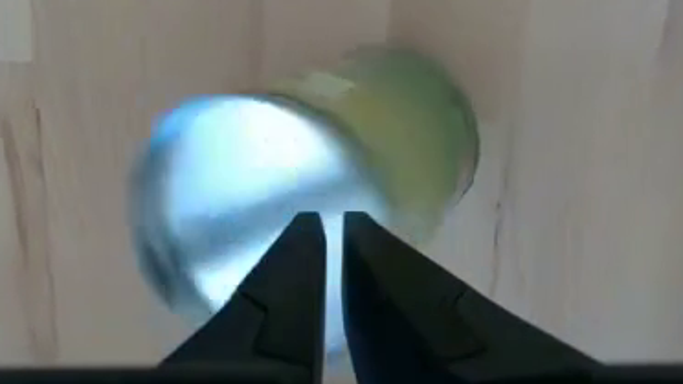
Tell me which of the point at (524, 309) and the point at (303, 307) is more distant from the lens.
the point at (524, 309)
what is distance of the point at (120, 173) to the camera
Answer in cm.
I'd estimate 23.8 cm.
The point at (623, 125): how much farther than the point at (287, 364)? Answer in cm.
Around 16.7 cm, I think.
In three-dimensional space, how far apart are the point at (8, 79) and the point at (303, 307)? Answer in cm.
About 21.4 cm, straight-line.
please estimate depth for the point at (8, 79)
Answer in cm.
Somewhere near 22.8 cm.
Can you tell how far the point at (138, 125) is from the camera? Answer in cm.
Approximately 23.2 cm.
